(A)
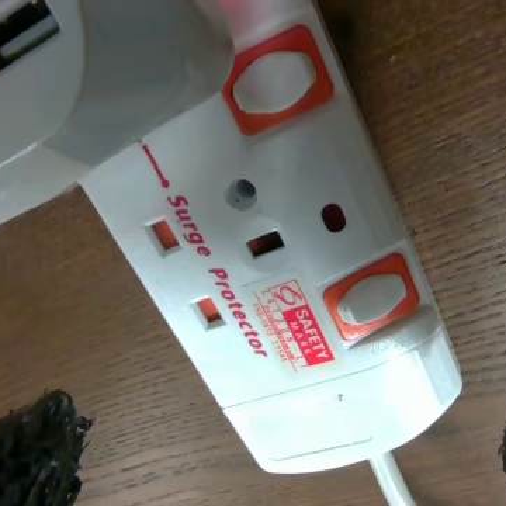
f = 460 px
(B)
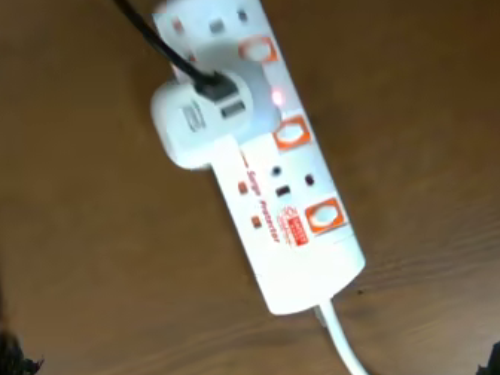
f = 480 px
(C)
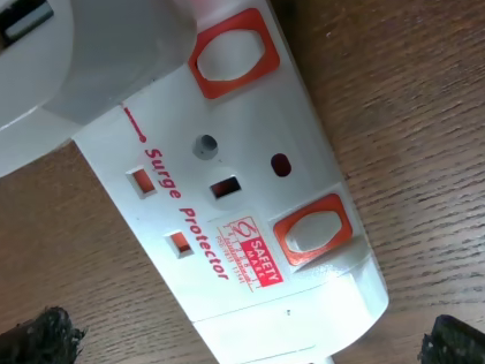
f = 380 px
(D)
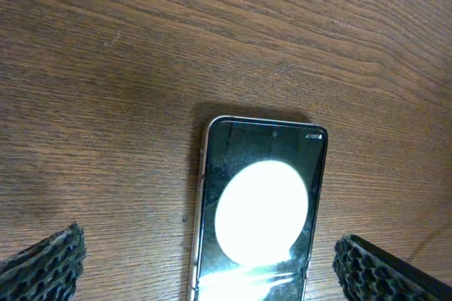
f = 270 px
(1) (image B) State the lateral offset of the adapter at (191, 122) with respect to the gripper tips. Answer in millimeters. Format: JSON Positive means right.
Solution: {"right_mm": -38}
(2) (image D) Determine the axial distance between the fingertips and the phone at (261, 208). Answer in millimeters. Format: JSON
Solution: {"answer_mm": 39}
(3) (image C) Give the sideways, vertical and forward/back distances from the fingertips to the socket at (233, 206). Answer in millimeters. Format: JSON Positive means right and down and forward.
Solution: {"right_mm": -6, "down_mm": -23, "forward_mm": 25}
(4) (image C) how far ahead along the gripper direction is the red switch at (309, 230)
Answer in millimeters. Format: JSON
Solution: {"answer_mm": 24}
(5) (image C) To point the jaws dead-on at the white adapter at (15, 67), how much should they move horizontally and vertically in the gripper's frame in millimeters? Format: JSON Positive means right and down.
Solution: {"right_mm": -42, "down_mm": -64}
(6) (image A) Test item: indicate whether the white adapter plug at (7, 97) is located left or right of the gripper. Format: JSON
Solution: {"answer": "left"}
